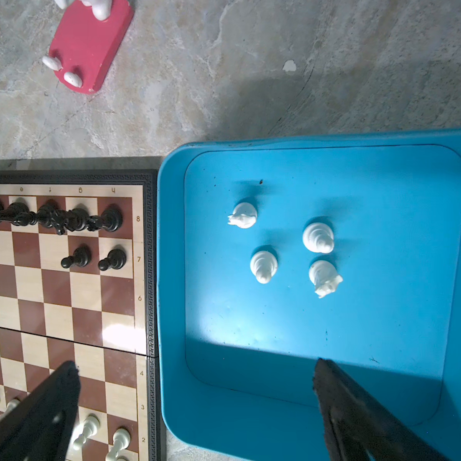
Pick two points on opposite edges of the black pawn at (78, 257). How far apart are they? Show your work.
Real size ~ 2.4 cm
Endpoints: (65, 268), (90, 250)
Size in the image = sqrt((90 - 65)**2 + (268 - 250)**2) = 31 px
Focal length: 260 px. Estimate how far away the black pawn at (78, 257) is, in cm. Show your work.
Depth = focal length * real size / size in the image = 260 * 2.4 / 31 = 20.1 cm
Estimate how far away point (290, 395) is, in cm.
20.5
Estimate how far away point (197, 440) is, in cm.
17.1
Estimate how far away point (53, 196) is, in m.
0.223
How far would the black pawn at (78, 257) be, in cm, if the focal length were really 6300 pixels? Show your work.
Depth = focal length * real size / size in the image = 6300 * 2.4 / 31 = 487.7 cm
